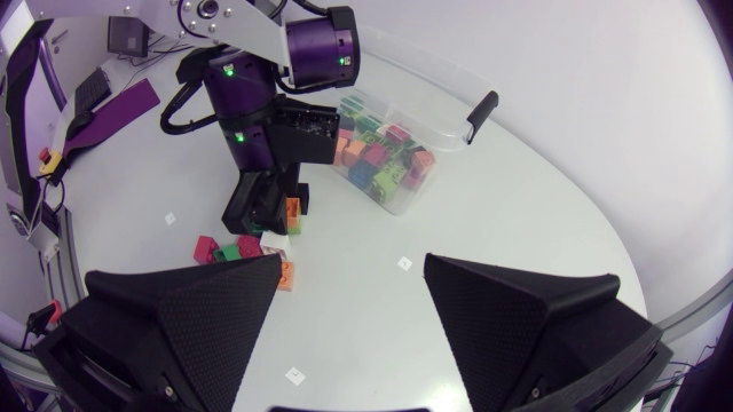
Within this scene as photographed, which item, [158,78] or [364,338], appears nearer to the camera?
[364,338]

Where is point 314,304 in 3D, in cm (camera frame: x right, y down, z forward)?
(-4.9, 13.1, 28.2)

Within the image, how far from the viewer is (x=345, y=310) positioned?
0.282 meters

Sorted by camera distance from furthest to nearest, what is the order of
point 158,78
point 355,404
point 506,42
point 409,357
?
1. point 158,78
2. point 506,42
3. point 409,357
4. point 355,404

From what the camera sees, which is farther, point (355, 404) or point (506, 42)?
point (506, 42)

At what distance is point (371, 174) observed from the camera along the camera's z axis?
342 mm

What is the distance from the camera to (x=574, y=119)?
0.421 meters

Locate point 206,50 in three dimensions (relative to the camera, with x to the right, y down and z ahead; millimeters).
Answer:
(-107, -102, 144)

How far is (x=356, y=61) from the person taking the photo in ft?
0.592

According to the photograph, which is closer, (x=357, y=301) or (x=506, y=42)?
(x=357, y=301)

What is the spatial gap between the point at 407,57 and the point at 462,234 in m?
0.284

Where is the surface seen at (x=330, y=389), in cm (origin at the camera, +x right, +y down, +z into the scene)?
(-2.8, 21.3, 22.2)

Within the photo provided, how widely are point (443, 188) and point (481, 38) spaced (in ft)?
1.269

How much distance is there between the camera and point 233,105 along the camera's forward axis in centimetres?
17.3

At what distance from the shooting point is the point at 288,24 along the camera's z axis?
0.162 meters

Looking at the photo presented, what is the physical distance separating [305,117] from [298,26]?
75mm

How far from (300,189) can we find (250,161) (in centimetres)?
13.1

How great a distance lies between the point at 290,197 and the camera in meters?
0.311

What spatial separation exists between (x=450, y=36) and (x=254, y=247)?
2.026 ft

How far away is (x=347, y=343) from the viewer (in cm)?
25.8

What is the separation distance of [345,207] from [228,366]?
31.3cm

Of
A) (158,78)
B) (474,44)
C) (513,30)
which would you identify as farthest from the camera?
(158,78)

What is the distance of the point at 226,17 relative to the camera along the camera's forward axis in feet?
0.405
